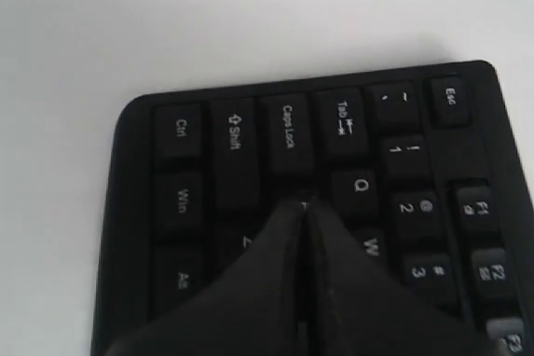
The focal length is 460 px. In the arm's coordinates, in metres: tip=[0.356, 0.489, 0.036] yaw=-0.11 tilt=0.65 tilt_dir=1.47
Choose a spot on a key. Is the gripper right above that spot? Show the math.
Key: at (233, 116)
Where the gripper would land: (300, 258)
Offset right in the image: about -0.024 m
Offset up in the image: about 0.048 m
Image right, in the arm's axes = (cos(yaw), sin(yaw)) = (cos(-0.11), sin(-0.11)) = (0.994, -0.110)
Image up, in the arm's axes = (-sin(yaw), cos(yaw)) = (0.110, 0.994)
Move = offset right * image right + offset up * image up = -0.024 * (0.994, -0.110) + 0.048 * (0.110, 0.994) = (-0.019, 0.050) m
New position = tip + move = (0.356, 0.489) + (-0.019, 0.050) = (0.337, 0.539) m
Distance to move = sqrt((-0.019)^2 + 0.050^2) = 0.053 m
Lined up (within 0.02 m)? 0.053 >= 0.02, so no
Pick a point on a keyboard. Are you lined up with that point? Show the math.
Keyboard: at (406, 148)
Where the gripper would land: (300, 258)
Offset right in the image: about 0.034 m
Offset up in the image: about 0.036 m
Image right, in the arm's axes = (cos(yaw), sin(yaw)) = (cos(-0.11), sin(-0.11)) = (0.994, -0.110)
Image up, in the arm's axes = (-sin(yaw), cos(yaw)) = (0.110, 0.994)
Move = offset right * image right + offset up * image up = 0.034 * (0.994, -0.110) + 0.036 * (0.110, 0.994) = (0.038, 0.032) m
New position = tip + move = (0.356, 0.489) + (0.038, 0.032) = (0.394, 0.521) m
Distance to move = sqrt(0.038^2 + 0.032^2) = 0.050 m
Lined up (within 0.02 m)? 0.050 >= 0.02, so no
